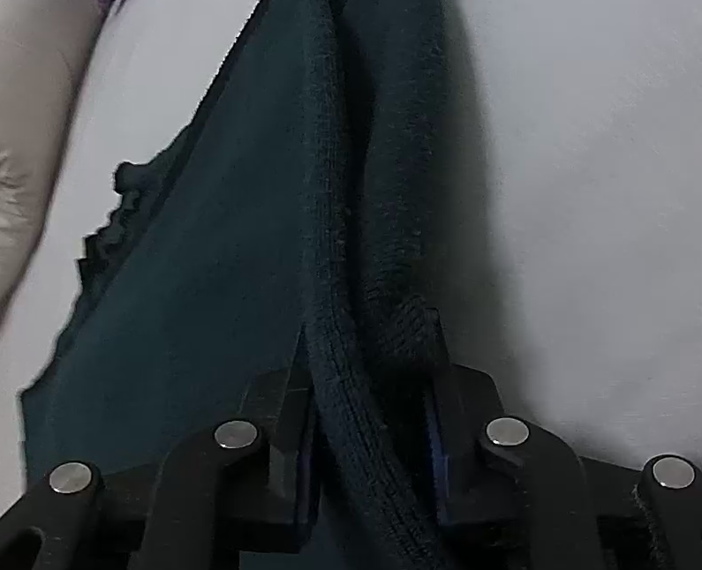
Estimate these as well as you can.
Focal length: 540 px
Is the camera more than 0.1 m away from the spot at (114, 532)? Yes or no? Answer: no
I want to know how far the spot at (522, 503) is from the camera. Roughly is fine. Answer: 0.07 m
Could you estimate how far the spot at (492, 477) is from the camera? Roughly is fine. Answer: 0.08 m
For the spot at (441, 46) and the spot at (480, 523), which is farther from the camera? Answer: the spot at (441, 46)
